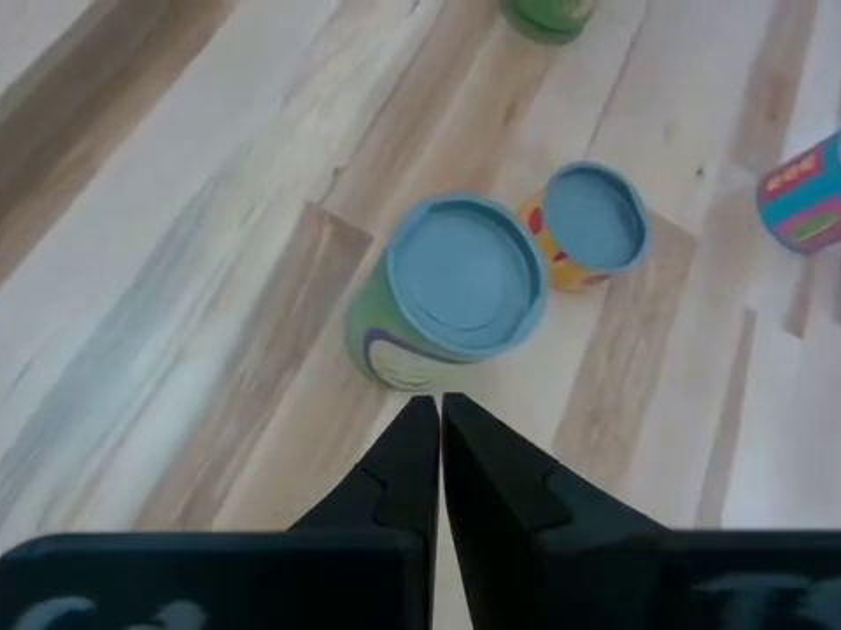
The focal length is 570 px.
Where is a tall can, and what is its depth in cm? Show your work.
Position in the image: (452, 298)
Edges: (380, 258), (518, 342)
Apparent size = sqrt((518 - 380)^2 + (342 - 258)^2) = 162 px
Physical size: about 6.0 cm
Depth = focal length * physical size / apparent size = 570 * 6.0 / 162 = 21.1 cm
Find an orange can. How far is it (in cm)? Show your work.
Position in the image: (584, 217)
Edges: (563, 168), (611, 275)
Apparent size = sqrt((611 - 563)^2 + (275 - 168)^2) = 117 px
Physical size: about 6.4 cm
Depth = focal length * physical size / apparent size = 570 * 6.4 / 117 = 31.2 cm
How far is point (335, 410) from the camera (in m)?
0.272
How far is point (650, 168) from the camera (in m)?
0.366
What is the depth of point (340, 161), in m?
0.310
